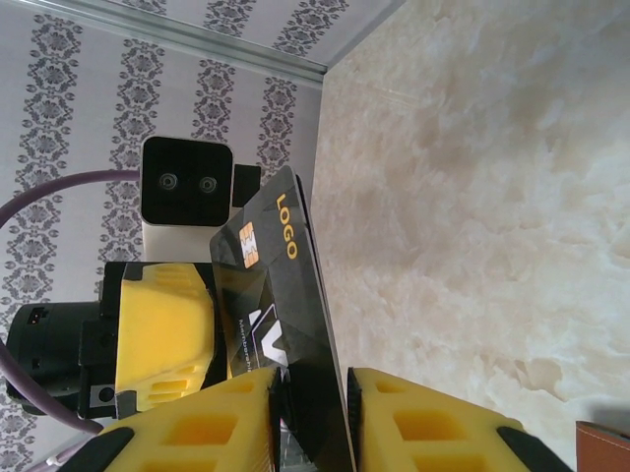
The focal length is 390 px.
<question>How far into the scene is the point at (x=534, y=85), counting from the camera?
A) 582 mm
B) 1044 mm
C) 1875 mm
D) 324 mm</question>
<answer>D</answer>
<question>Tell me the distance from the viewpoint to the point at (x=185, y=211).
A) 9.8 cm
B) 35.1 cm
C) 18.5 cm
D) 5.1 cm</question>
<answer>C</answer>
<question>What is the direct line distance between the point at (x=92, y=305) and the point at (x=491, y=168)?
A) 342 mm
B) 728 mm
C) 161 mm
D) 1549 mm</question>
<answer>A</answer>
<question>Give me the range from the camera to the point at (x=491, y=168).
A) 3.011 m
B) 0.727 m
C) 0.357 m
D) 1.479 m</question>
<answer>C</answer>
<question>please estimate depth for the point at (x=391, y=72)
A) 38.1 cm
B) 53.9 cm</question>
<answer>B</answer>
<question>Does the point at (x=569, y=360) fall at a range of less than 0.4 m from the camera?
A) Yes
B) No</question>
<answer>A</answer>
